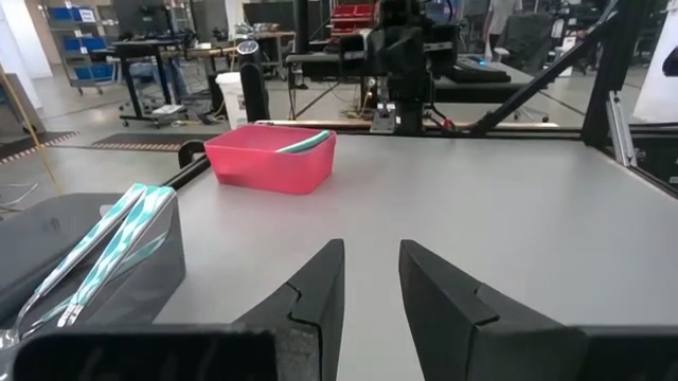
Distance from camera to point [541, 282]: does it exceed 0.1 m? True or false?
Answer:
true
Which of point [113, 296] and point [431, 203] is the camera farther from?
Answer:
point [431, 203]
Is point [265, 29] less than 2 m from the camera? True or false?
Answer:
false
Which has more distance from the camera: point [274, 25] or point [649, 189]?
Answer:
point [274, 25]
